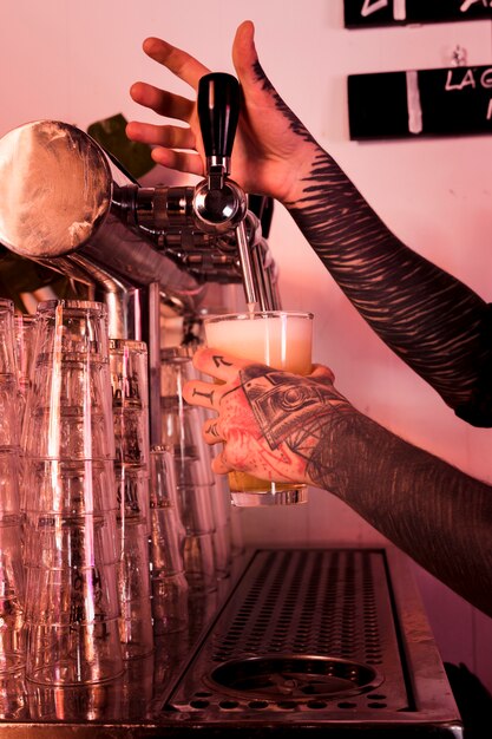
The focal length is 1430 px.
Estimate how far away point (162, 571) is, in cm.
122.4
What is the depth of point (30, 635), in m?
1.033
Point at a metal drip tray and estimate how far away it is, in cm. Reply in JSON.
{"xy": [317, 653], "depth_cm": 112.9}
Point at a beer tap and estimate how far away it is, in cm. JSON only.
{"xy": [218, 183], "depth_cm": 104.5}
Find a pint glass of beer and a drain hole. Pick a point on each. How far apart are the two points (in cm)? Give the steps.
Pint glass of beer: pixel (275, 353), depth ≈ 115.6 cm
Drain hole: pixel (293, 677), depth ≈ 109.9 cm
Offset in the image plane ≈ 25.0 cm
Depth offset = 115.6 - 109.9 = 5.7 cm
Straight-line distance = √(offset in the image plane² + depth offset²) = √(25.0² + 5.7²) = 25.6 cm
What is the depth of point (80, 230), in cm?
103.0
